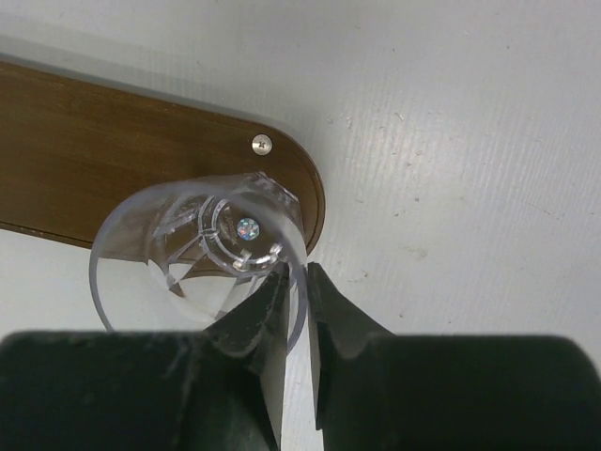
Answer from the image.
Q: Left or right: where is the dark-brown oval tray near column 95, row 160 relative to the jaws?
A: Left
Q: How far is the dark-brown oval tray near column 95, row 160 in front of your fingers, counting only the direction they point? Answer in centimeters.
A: About 8.5 cm
